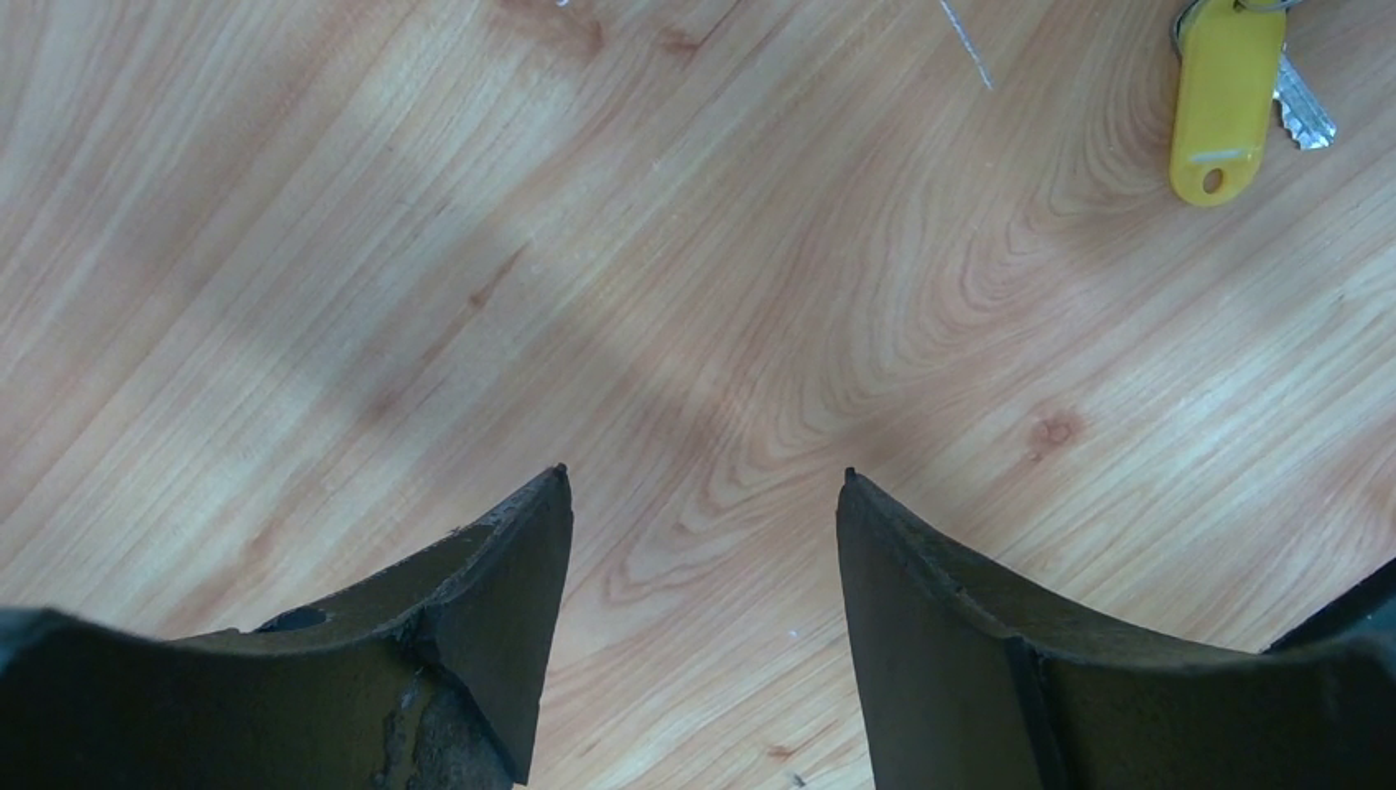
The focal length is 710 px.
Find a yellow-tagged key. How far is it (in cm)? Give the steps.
Location: (1228, 37)
Endpoints: (1178, 101), (1271, 105)
Size in the image = √((1271 − 1178)² + (105 − 101)²) = 93 px
Physical size ≈ 2.3 cm
Depth = focal length × physical size / size in the image = 710 × 2.3 / 93 = 17.6 cm
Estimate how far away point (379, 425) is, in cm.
18.4
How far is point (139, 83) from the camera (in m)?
0.154
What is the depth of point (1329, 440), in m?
0.206
